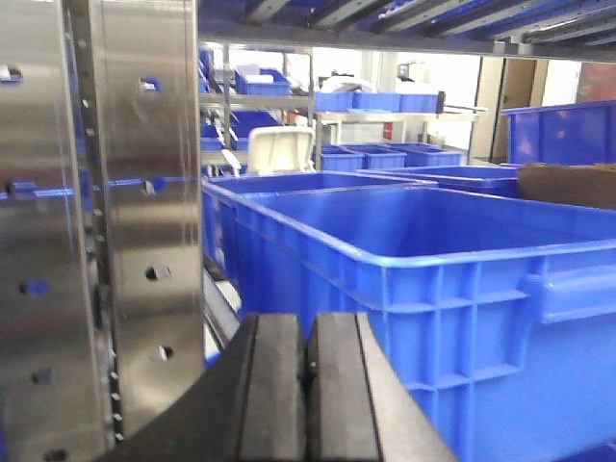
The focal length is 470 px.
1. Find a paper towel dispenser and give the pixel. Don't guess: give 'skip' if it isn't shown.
skip
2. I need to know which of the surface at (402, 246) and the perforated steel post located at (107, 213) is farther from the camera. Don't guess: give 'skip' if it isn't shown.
surface at (402, 246)
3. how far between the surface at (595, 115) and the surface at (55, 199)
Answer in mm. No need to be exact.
1239
